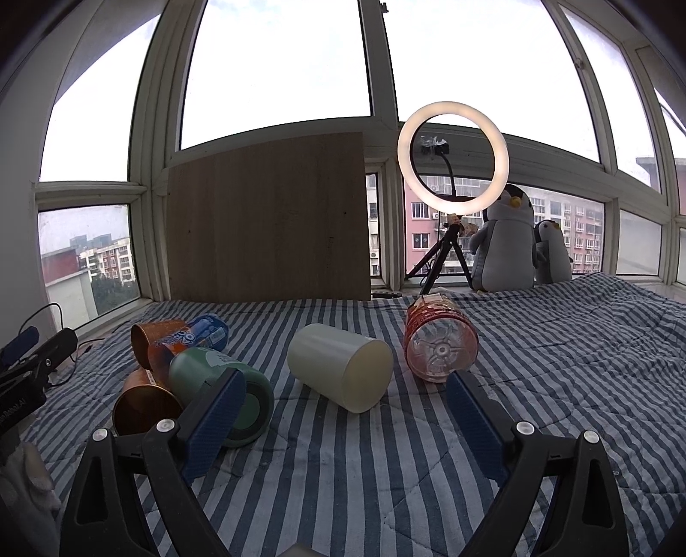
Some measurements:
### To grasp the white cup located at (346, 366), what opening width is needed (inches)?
My estimate is 2.6 inches.

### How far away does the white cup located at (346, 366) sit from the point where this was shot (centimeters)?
Roughly 21.3 centimeters from the viewpoint.

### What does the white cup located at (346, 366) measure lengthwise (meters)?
around 0.109 meters

